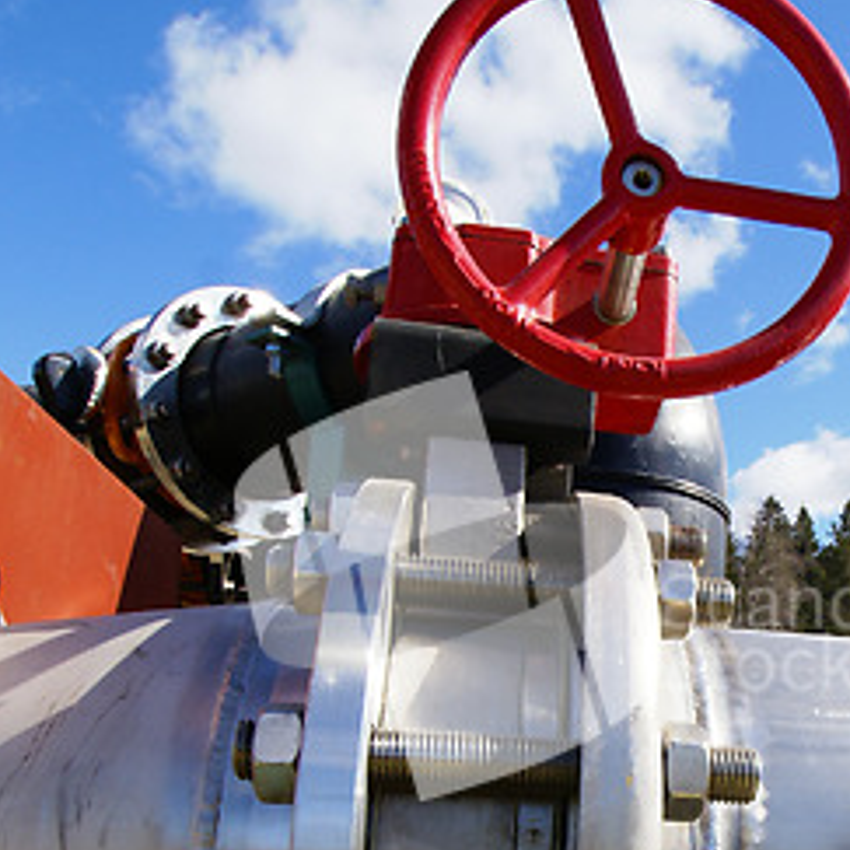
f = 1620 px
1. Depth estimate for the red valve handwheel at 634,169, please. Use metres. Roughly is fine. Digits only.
0.87
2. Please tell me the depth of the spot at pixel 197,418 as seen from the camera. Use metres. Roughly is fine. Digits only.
1.29
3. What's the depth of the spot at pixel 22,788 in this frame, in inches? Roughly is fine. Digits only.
27
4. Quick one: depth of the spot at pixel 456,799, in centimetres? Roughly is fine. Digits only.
67
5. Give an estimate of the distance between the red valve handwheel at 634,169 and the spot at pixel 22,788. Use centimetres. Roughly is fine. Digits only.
44
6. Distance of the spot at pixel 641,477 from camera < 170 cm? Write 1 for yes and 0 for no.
1
